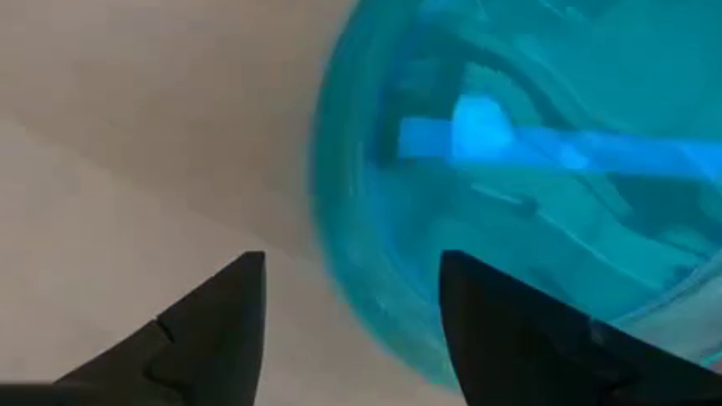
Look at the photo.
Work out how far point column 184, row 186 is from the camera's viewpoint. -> Seen from the camera, point column 184, row 186 lies at a depth of 14.6cm.
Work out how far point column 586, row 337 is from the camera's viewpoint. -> Seen from the camera, point column 586, row 337 lies at a depth of 7.3cm.
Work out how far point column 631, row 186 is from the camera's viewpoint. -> Seen from the camera, point column 631, row 186 lies at a depth of 16.4cm.
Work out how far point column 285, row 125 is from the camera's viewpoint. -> Seen from the camera, point column 285, row 125 lies at a depth of 14.4cm.
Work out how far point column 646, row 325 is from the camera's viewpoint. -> Seen from the camera, point column 646, row 325 lies at a depth of 18.1cm.
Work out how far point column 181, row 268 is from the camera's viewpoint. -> Seen from the camera, point column 181, row 268 lies at a depth of 15.4cm.
